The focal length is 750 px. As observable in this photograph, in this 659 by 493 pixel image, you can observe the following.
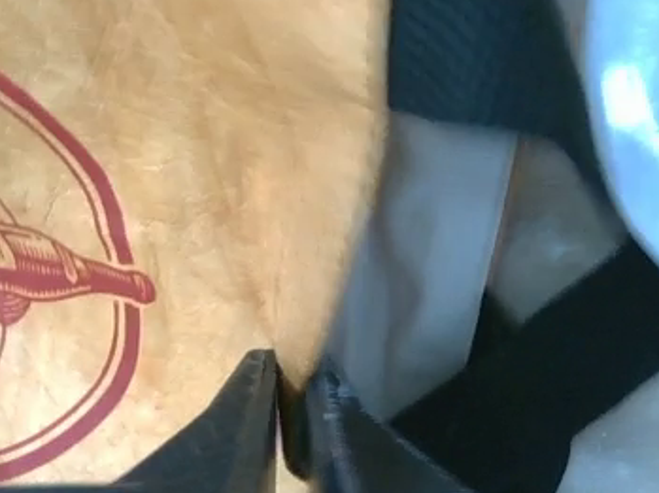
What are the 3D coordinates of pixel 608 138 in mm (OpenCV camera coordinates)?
(39, -15, 106)

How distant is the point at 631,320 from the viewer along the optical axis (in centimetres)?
16.0

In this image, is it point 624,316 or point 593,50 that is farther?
point 624,316

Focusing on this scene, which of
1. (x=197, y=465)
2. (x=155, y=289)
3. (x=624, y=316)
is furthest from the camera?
(x=155, y=289)

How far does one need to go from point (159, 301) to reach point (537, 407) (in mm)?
92

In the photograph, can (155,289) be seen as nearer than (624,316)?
No

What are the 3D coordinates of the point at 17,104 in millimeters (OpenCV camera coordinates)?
(-78, -35, 183)

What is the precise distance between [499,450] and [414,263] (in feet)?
0.147

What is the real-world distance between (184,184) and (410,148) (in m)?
0.054

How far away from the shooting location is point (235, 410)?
105 mm

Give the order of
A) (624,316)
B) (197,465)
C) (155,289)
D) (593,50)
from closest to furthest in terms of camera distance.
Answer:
(197,465) < (593,50) < (624,316) < (155,289)

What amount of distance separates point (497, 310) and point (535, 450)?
32mm

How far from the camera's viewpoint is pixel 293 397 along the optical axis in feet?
0.437

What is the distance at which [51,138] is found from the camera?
0.183 metres

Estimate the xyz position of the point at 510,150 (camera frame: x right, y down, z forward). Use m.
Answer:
(0.040, -0.021, 0.166)

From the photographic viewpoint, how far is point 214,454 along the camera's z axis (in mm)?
88

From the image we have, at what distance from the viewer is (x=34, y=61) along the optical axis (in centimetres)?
18.0

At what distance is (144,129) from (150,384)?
0.207 ft

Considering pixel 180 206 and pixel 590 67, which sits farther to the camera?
pixel 180 206

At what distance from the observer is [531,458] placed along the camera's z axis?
0.530 feet

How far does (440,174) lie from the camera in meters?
0.166

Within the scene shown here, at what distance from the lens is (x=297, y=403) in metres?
0.133

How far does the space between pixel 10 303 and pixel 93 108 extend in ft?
0.189
